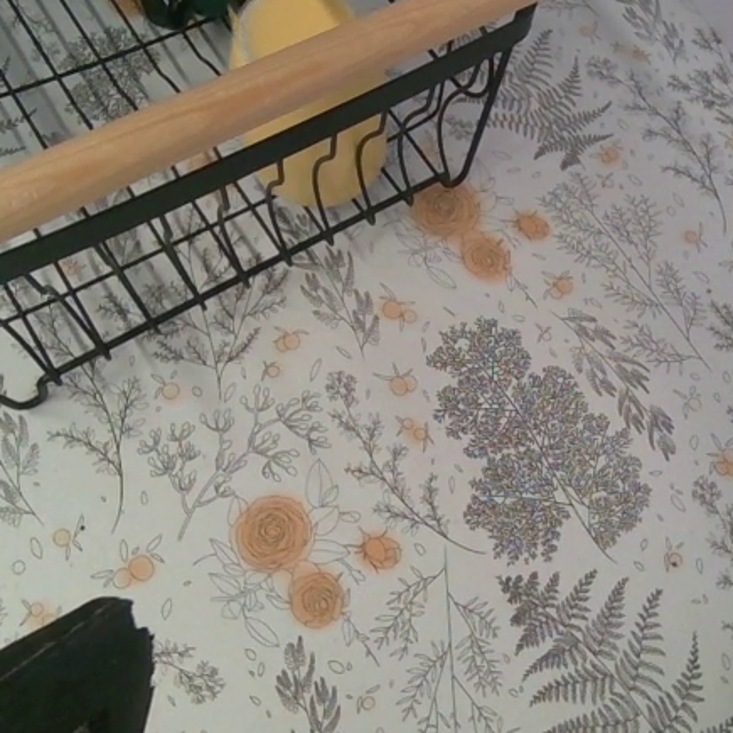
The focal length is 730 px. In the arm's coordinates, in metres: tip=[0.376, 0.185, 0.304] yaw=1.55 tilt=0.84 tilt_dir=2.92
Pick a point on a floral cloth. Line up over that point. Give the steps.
Floral cloth: at (533, 438)
Where the gripper would land: (374, 657)
Offset right in the image ≈ 0.083 m
Offset up in the image ≈ 0.117 m
Image right, in the arm's axes = (cos(yaw), sin(yaw)) = (cos(1.55), sin(1.55)) = (0.021, 1.000)
Image up, in the arm's axes = (-sin(yaw), cos(yaw)) = (-1.000, 0.021)
Move = offset right × image right + offset up × image up = 0.083 × (0.021, 1.000) + 0.117 × (-1.000, 0.021) = (-0.115, 0.085) m
Target = tip + move = (0.376, 0.185) + (-0.115, 0.085) = (0.261, 0.270) m
Length of the move = √((-0.115)² + 0.085²) = 0.143 m
Lined up before moving (within 0.02 m)? 0.143 ≥ 0.02, so no
